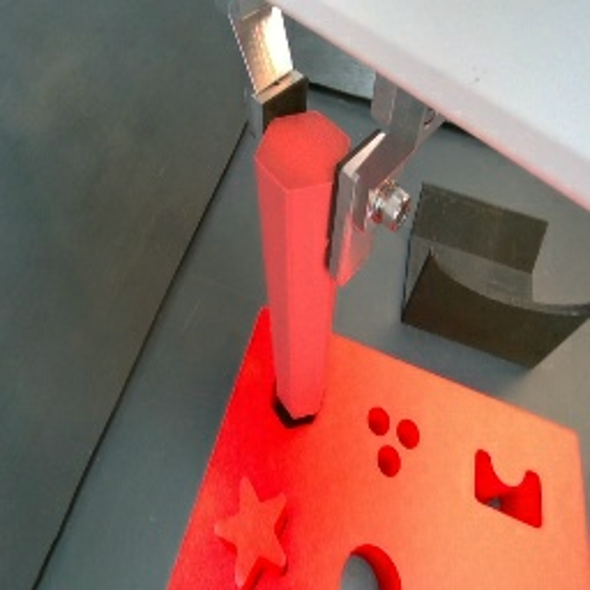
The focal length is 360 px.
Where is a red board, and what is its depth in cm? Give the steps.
Position in the image: (436, 482)
Edge pixels: (215, 451), (577, 451)
Size in the image = 577 - 215 = 362 px
Actual size ≈ 23.8 cm
Depth = focal length · actual size / size in the image = 360 · 23.8 / 362 = 23.7 cm
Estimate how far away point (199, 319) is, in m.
0.322
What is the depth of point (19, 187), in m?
0.247
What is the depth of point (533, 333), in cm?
28.6
